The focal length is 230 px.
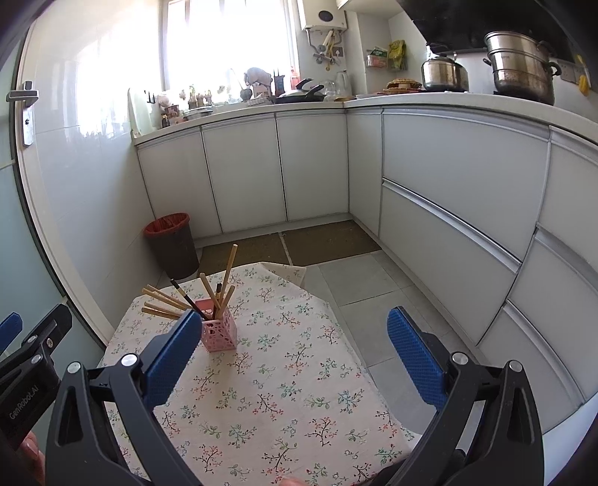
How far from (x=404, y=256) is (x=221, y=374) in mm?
838

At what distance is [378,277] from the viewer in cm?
100.7

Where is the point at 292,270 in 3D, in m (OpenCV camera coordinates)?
(-0.007, 0.077, 0.760)

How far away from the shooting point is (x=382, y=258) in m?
1.131

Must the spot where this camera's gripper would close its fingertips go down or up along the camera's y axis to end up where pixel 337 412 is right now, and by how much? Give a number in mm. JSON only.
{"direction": "down", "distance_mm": 248}

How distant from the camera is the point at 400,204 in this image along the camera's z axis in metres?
0.873

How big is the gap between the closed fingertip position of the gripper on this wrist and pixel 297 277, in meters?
0.632

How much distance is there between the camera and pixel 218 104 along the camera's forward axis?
1.440 metres

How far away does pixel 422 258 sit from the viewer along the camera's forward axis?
31.21 inches

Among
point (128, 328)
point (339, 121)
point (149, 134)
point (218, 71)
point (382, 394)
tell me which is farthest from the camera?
point (218, 71)

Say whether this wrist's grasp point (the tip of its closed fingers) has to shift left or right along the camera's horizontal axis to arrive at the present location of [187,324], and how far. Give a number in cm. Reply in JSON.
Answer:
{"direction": "left", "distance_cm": 5.2}

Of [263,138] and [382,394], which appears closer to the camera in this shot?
[382,394]

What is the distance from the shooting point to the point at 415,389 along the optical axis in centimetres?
53.4

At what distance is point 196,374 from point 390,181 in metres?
0.971

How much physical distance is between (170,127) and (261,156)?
530 millimetres

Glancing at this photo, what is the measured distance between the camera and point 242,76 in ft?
4.607

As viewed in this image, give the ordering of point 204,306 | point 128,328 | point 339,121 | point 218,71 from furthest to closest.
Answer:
point 218,71 → point 339,121 → point 128,328 → point 204,306

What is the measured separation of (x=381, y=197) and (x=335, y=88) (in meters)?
0.965

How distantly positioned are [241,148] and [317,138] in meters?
0.420

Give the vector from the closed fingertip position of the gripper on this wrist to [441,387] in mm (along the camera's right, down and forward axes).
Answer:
(52, 14, -70)

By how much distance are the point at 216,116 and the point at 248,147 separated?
0.804 ft

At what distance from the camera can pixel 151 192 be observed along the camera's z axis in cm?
112.3

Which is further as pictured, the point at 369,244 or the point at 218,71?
the point at 218,71

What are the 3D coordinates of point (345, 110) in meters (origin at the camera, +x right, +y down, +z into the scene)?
(0.285, -0.774, 1.114)

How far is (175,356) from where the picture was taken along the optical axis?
0.081 meters

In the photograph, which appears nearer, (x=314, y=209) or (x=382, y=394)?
(x=382, y=394)

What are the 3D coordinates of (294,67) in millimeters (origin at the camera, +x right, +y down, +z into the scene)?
(-5, -1406, 1402)
